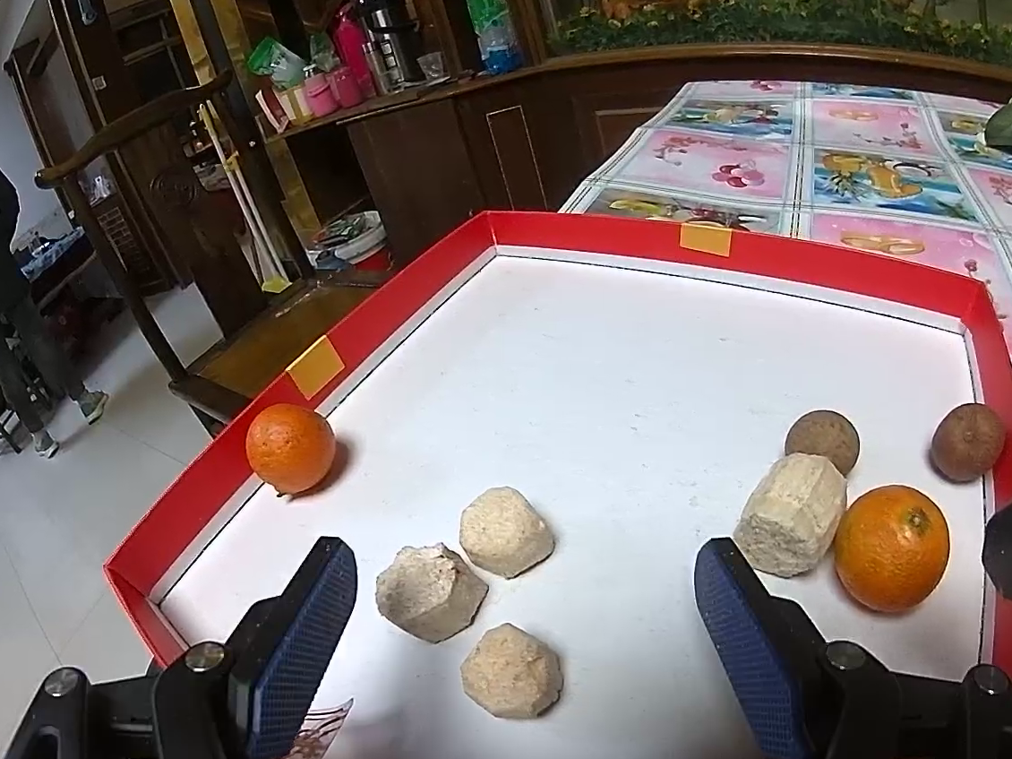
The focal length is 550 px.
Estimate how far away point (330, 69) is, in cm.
156.2
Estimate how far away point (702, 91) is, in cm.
55.6
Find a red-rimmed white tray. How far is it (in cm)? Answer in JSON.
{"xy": [619, 370], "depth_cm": 21.0}
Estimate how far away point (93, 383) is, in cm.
225.9
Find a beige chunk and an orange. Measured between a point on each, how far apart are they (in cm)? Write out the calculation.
Beige chunk: pixel (430, 593), depth ≈ 13.0 cm
Orange: pixel (892, 536), depth ≈ 10.4 cm
Difference in the image plane ≈ 10.9 cm
Depth difference = 13.0 - 10.4 = 2.6 cm
Straight-line distance = √(difference in the image plane² + depth difference²) = √(10.9² + 2.6²) = 11.2 cm
